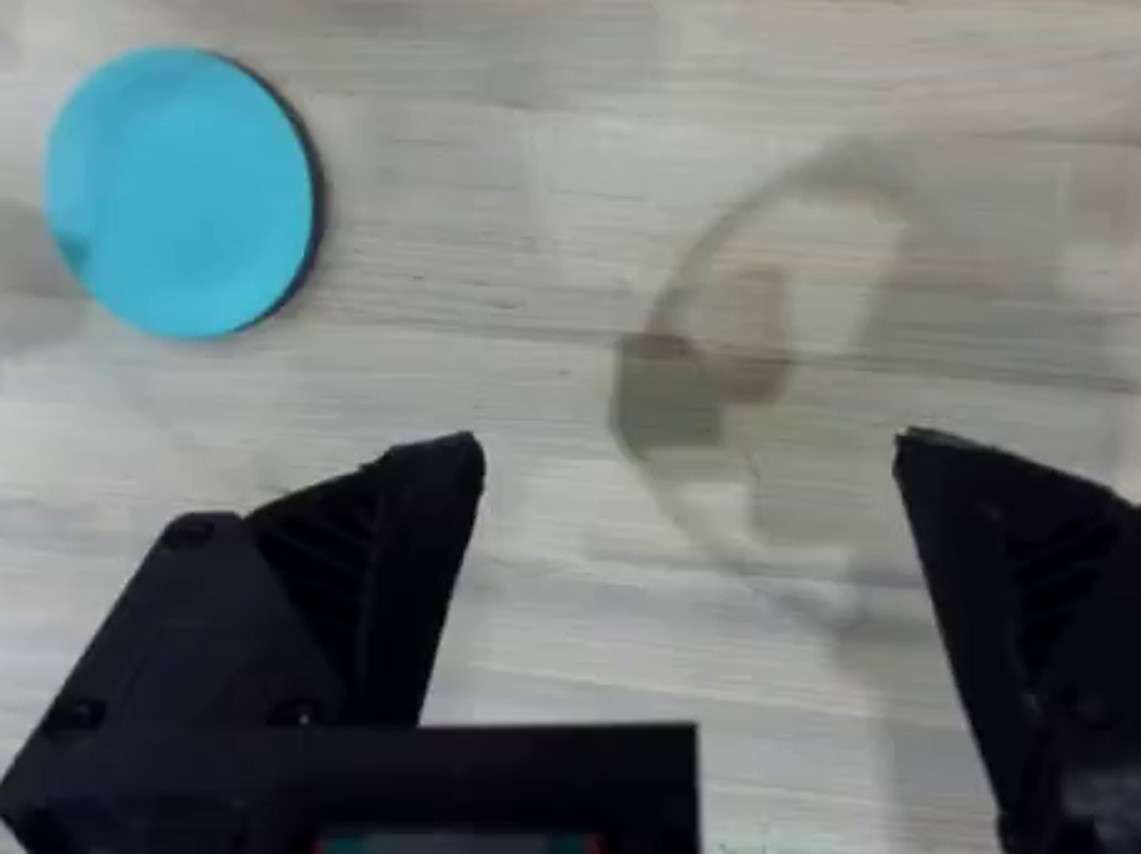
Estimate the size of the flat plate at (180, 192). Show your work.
Actual span ≈ 11.5 cm
Edges: (183, 48), (183, 337)
Apparent span = 337 − 48 = 289 px
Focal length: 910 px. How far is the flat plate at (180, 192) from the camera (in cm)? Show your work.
Distance = focal length × actual span ÷ apparent span = 910 × 11.5 ÷ 289 = 36.2 cm
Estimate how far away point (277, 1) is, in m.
0.36
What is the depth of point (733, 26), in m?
0.34
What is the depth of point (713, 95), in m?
0.34
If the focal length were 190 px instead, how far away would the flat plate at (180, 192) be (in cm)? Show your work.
Distance = focal length × actual span ÷ apparent span = 190 × 11.5 ÷ 289 = 7.6 cm
